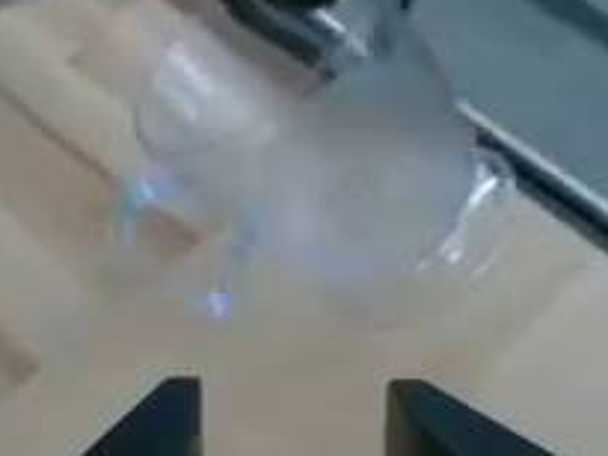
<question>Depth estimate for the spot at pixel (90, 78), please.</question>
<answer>53.6cm</answer>
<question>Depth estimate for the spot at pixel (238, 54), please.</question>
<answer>26.6cm</answer>
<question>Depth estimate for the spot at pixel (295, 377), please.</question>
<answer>39.6cm</answer>
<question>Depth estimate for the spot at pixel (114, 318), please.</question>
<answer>40.2cm</answer>
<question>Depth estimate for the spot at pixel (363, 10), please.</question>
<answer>26.5cm</answer>
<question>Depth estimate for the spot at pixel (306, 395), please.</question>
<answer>39.2cm</answer>
